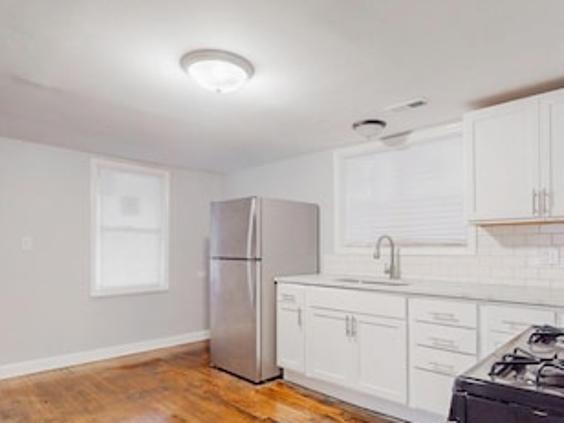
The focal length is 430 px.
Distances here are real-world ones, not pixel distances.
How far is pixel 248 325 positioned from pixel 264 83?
2050mm

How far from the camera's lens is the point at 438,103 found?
2.94 m

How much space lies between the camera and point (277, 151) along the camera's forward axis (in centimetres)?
442

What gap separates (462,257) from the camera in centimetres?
322

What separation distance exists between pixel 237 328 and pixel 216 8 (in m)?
2.71

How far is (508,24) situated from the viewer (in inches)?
75.9

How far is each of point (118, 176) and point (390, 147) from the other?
9.43 ft

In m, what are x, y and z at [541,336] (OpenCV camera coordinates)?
(0.93, 0.45, 1.45)

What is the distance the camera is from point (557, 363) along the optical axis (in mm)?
1074

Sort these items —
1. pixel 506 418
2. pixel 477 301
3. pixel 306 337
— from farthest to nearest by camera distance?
1. pixel 306 337
2. pixel 477 301
3. pixel 506 418

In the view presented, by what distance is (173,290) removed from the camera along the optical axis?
5.03 meters

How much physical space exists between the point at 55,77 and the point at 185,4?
46.6 inches

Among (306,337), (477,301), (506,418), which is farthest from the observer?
(306,337)

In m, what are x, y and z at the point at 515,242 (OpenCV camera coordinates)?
(1.64, 0.22, 2.90)

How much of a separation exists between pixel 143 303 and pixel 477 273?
3.45 metres

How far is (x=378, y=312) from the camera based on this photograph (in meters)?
2.88

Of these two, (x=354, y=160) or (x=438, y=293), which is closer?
(x=438, y=293)

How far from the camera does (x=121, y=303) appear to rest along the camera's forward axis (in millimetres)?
4643

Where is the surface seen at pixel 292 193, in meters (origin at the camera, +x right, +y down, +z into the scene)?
(0.13, -0.18, 4.70)

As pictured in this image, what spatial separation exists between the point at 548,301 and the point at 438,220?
1.34 m

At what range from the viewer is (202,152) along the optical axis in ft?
14.8

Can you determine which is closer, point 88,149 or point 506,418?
point 506,418

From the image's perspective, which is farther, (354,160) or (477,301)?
(354,160)
